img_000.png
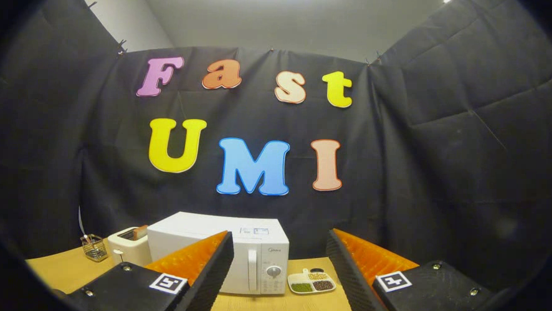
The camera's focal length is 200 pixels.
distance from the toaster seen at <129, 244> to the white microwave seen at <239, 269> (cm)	36.5
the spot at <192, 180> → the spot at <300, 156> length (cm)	54.8
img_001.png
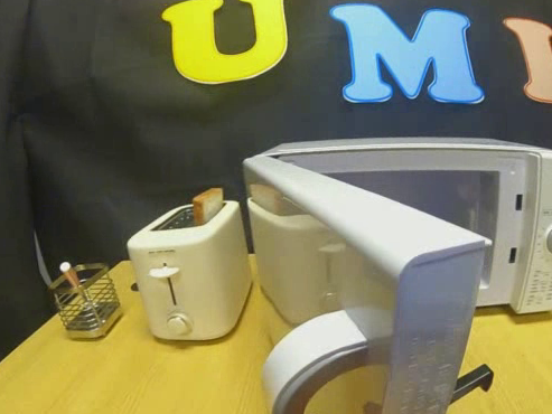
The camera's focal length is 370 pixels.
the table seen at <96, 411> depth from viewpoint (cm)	31.5
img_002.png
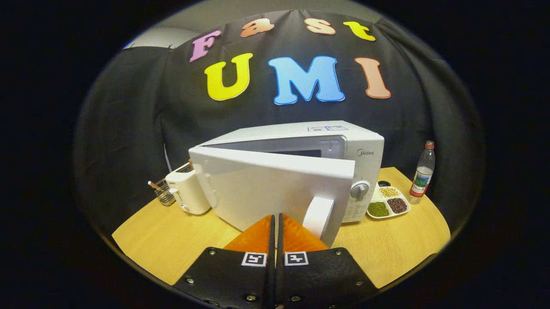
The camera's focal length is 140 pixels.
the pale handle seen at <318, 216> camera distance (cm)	11.3
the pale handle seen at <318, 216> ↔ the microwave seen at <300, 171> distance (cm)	4.9
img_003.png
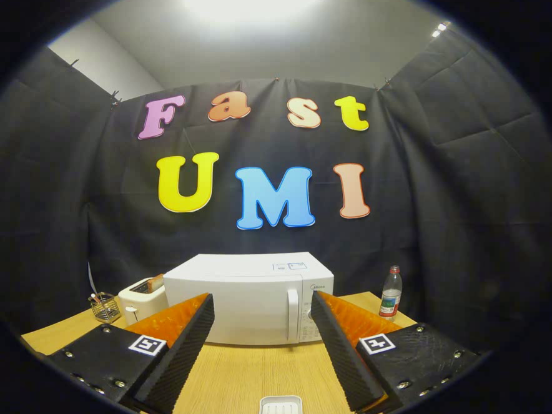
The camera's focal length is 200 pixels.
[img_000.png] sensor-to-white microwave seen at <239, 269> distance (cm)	46.1
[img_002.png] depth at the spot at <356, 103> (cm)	54.7
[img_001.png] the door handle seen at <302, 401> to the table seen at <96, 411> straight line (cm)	35.1
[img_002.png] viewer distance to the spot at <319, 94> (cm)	56.8
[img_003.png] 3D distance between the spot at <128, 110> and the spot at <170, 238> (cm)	98.6
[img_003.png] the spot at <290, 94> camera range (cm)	99.0
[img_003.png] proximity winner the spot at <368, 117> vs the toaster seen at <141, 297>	toaster seen at <141, 297>
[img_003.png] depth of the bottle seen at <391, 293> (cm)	46.1
